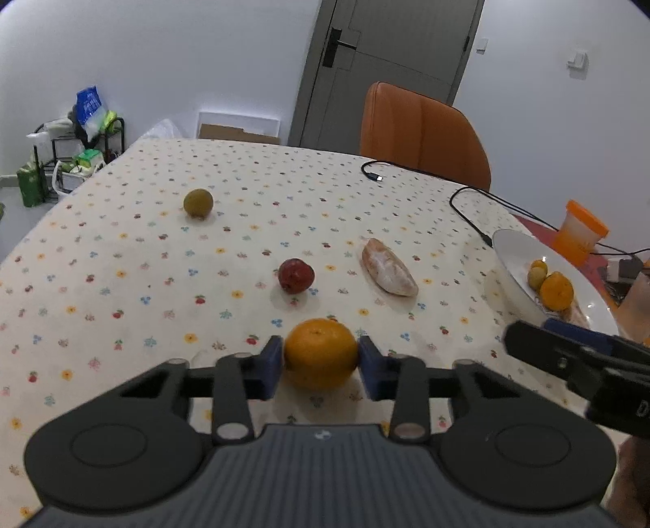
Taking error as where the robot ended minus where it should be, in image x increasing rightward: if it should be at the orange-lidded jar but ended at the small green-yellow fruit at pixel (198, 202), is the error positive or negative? negative
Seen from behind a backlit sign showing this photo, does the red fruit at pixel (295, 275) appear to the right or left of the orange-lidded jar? right
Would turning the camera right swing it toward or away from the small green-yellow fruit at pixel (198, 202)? away from
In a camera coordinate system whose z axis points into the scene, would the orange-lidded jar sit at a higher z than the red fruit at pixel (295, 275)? yes
